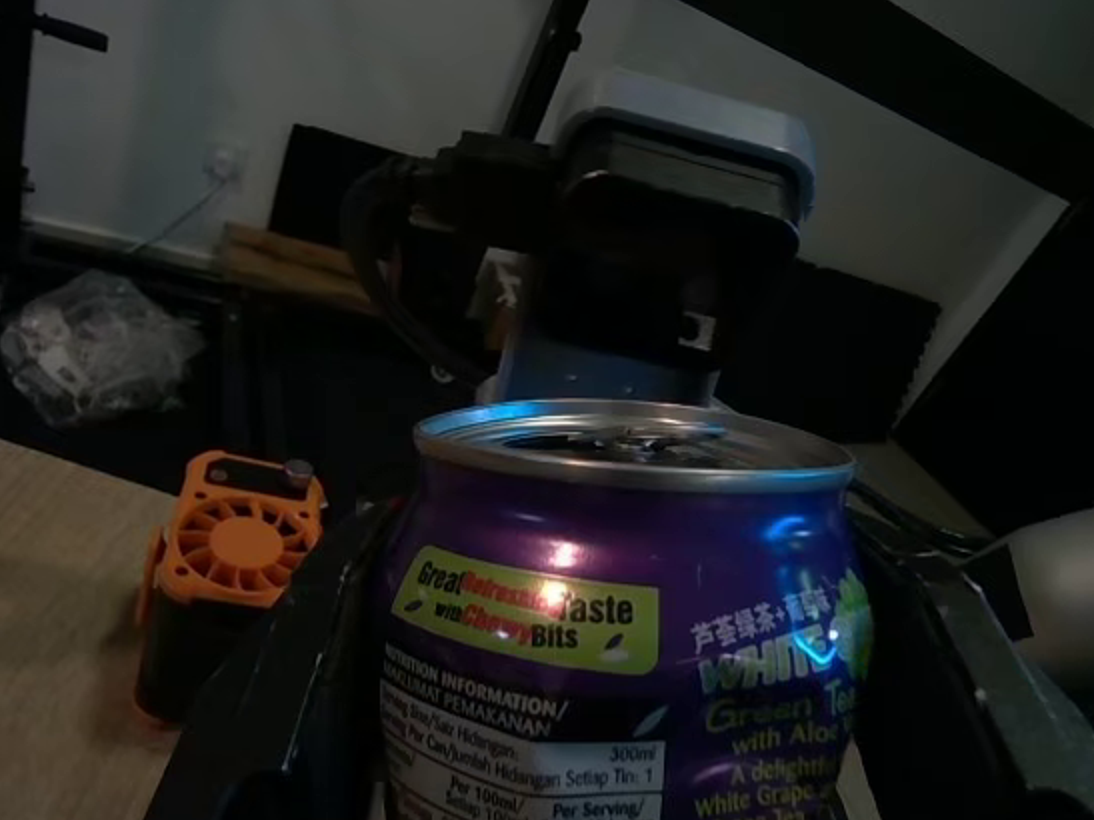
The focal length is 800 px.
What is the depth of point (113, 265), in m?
0.945
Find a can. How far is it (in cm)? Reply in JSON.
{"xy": [625, 625], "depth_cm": 6.6}
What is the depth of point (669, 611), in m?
0.067
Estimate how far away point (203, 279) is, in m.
0.968
